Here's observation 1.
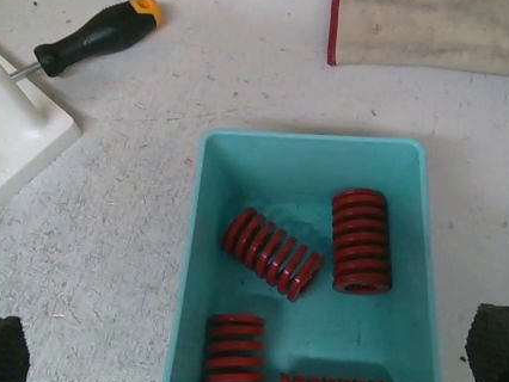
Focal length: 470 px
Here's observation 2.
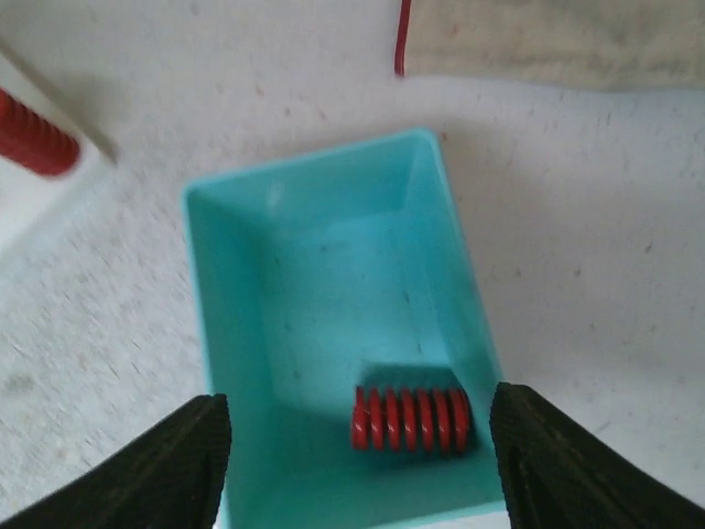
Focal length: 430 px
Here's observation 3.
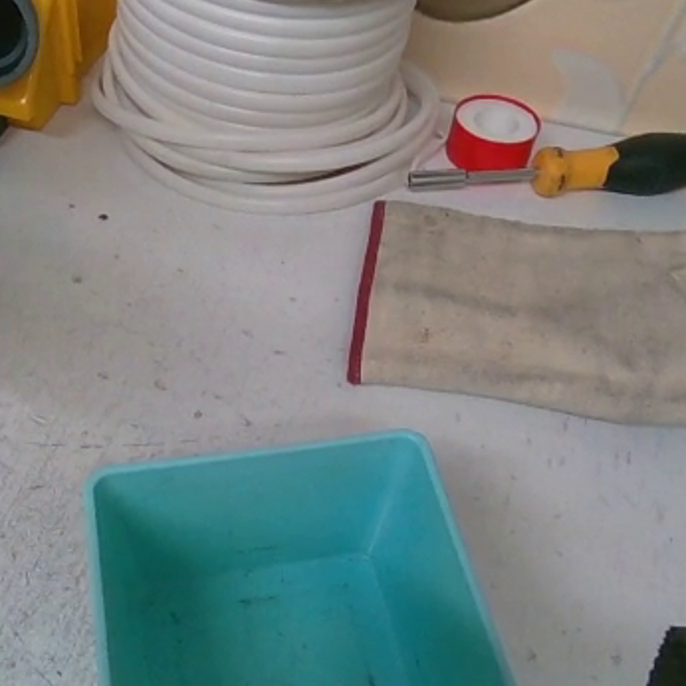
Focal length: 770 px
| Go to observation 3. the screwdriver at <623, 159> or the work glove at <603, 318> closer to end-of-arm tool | the work glove |
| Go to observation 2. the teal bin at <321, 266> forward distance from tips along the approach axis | 0.14m |
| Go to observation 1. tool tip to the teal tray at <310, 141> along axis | 0.14m |
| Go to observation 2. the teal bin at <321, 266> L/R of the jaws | left |
